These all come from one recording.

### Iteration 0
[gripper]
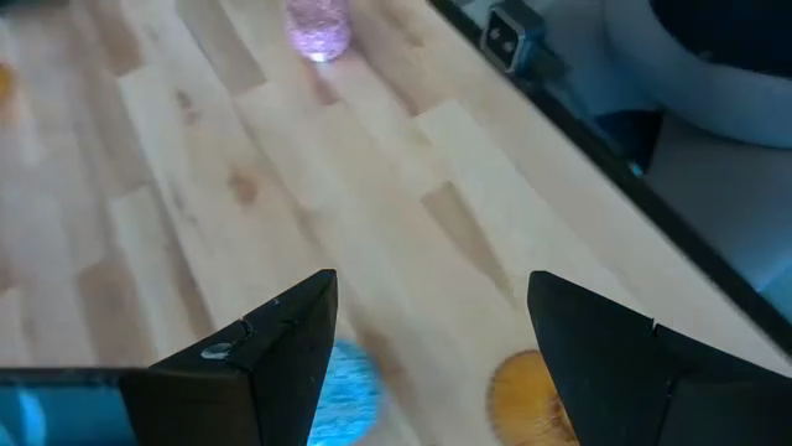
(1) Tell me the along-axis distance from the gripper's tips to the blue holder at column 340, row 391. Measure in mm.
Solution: Roughly 109 mm ahead of the tips.
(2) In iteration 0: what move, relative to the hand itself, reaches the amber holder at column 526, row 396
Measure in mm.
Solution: The amber holder at column 526, row 396 is 80 mm right, 154 mm down and 129 mm forward.

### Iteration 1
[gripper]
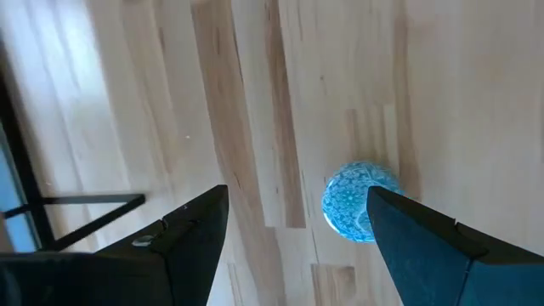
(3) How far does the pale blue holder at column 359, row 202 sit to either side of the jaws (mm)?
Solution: 58 mm right or so.

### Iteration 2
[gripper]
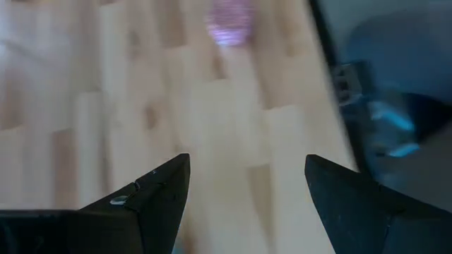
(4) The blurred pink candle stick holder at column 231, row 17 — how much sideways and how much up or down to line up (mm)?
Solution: Shift 6 mm left and 95 mm up.

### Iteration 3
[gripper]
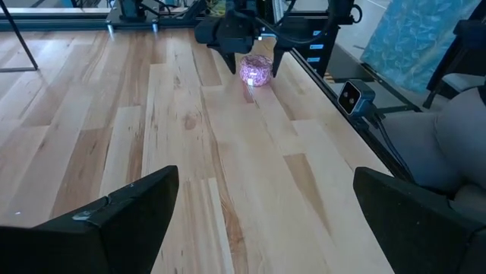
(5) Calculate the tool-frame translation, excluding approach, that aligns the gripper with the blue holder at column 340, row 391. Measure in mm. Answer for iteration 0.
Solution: Move 48 mm left and 131 mm down to align with the blue holder at column 340, row 391.
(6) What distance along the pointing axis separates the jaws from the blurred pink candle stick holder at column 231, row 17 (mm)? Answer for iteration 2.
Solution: About 263 mm along the axis.
